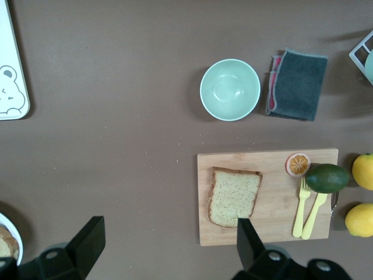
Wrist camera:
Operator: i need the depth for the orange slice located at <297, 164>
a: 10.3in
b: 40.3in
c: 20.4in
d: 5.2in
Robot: c
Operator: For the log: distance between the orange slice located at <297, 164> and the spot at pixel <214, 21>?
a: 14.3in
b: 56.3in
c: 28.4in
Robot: a
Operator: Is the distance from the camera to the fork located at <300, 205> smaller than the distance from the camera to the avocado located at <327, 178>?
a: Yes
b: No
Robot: b
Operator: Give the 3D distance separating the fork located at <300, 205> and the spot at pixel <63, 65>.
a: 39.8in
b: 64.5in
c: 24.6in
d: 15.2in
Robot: c
